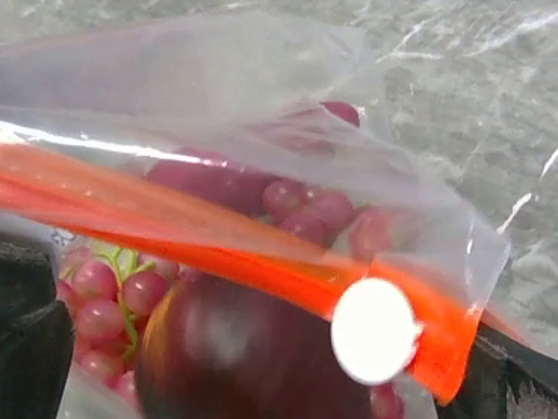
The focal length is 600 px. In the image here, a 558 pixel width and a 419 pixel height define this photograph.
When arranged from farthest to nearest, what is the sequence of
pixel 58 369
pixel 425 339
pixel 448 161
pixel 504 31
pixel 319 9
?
pixel 319 9, pixel 504 31, pixel 448 161, pixel 58 369, pixel 425 339

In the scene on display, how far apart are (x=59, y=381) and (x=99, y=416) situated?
0.18m

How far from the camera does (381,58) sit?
361 millimetres

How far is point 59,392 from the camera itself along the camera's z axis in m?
0.14

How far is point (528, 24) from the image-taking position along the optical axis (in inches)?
13.89

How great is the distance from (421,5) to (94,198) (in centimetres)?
32.4

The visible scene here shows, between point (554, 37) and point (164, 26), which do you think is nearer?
point (554, 37)

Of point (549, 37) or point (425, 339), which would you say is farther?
point (549, 37)

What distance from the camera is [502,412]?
101 mm

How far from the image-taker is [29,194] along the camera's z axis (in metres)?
0.09

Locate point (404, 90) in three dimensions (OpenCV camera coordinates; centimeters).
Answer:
(7.2, -6.9, 34.9)

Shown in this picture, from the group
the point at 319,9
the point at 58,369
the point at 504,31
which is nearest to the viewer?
the point at 58,369

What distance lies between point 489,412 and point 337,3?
32.5 centimetres

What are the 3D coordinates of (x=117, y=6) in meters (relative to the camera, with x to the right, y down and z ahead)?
(-0.113, -0.141, 0.419)

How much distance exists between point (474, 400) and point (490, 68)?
0.893 feet

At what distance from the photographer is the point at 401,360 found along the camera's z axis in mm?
99

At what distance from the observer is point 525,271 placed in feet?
0.96

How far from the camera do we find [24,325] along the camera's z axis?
0.398 ft

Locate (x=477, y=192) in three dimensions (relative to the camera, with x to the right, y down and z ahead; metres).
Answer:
(0.104, -0.009, 0.314)

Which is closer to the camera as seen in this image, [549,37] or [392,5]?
[549,37]

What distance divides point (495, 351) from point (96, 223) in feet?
0.24

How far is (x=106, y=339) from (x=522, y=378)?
16.8cm

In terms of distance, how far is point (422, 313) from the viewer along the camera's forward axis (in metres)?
0.10
